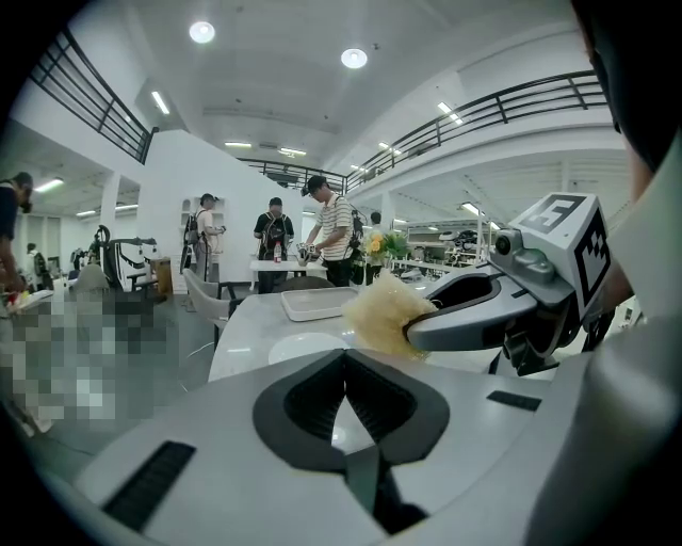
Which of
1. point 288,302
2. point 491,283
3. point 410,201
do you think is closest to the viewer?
point 491,283

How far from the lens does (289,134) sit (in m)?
4.404

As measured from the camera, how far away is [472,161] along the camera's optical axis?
71.38 inches

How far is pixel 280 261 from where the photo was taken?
1359 mm

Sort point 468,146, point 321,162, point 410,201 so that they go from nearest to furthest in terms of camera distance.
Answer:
point 468,146, point 410,201, point 321,162

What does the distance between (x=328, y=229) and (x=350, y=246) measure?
0.263 meters

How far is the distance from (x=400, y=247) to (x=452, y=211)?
15.093 feet

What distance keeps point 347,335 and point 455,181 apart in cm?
370.8

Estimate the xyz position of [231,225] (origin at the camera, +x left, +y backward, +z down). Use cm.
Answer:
(218.8, -272.7, -90.9)

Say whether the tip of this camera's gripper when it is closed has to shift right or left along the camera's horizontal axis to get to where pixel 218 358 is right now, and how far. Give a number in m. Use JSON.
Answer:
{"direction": "left", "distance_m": 0.235}

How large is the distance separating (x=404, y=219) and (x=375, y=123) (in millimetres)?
2844

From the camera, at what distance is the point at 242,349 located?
0.896 feet

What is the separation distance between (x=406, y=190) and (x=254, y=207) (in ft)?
11.152

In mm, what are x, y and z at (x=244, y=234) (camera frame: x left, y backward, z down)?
(1984, -2895, -760)

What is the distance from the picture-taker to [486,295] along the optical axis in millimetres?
99

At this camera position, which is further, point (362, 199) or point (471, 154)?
point (362, 199)

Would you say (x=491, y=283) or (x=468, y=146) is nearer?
(x=491, y=283)

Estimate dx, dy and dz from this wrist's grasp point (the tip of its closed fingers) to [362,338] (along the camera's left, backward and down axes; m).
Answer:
(-0.010, -0.032, 0.008)

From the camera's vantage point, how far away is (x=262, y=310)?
0.471m

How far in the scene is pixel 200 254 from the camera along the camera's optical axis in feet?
6.965

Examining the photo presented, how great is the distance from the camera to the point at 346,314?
153 millimetres

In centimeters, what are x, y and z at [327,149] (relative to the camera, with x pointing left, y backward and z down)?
(57.3, -495.6, -437.5)

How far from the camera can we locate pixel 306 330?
0.384 m

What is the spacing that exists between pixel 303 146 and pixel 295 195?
9.560ft

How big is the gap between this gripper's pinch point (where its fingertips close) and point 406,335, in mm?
45

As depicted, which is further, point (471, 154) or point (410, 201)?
point (410, 201)

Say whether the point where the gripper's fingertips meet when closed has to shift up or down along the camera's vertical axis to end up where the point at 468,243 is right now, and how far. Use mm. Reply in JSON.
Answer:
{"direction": "up", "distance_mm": 490}
